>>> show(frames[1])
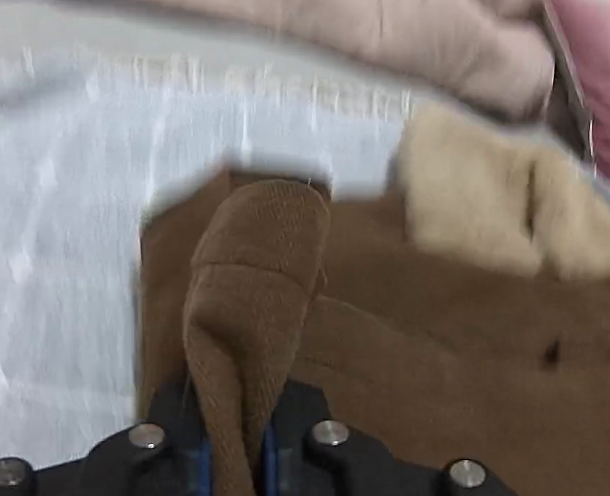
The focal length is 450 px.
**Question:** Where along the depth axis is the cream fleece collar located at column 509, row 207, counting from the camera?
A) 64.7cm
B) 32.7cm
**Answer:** B)

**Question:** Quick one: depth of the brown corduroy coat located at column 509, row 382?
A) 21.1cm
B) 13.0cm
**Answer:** A)

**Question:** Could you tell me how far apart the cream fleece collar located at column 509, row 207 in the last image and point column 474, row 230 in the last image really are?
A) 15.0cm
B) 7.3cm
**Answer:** B)

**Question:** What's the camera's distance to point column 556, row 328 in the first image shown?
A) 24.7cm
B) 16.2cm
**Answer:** A)

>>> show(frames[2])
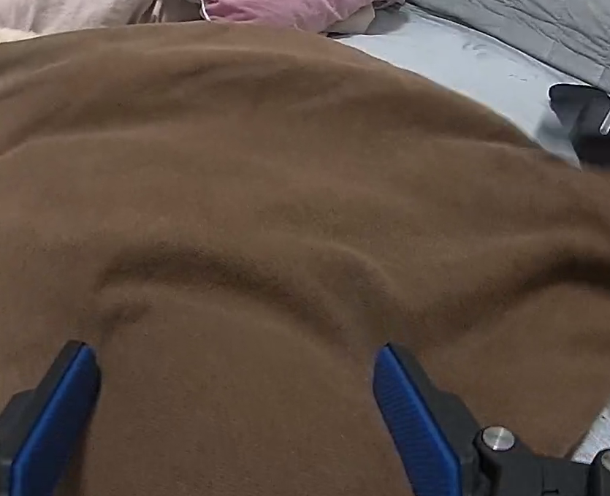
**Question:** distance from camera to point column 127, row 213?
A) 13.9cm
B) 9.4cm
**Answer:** A)

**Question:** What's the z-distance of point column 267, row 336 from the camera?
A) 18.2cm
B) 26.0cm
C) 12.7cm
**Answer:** C)

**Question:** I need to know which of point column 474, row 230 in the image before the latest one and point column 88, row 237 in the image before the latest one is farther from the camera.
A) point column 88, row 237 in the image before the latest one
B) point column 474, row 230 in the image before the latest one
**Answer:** B)

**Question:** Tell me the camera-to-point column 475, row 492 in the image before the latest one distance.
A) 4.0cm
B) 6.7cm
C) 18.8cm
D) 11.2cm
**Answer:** B)

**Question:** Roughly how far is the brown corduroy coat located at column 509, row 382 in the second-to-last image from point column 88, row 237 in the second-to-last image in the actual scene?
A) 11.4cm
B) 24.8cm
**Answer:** B)

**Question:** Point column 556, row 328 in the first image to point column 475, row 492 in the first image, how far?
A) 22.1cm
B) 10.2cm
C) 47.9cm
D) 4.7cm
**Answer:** A)

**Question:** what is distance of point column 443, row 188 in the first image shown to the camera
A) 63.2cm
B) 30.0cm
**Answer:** B)

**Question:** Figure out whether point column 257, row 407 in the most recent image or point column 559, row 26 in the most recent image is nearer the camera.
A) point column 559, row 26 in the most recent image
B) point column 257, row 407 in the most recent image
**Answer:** B)

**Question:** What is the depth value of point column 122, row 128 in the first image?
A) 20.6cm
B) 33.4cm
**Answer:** B)

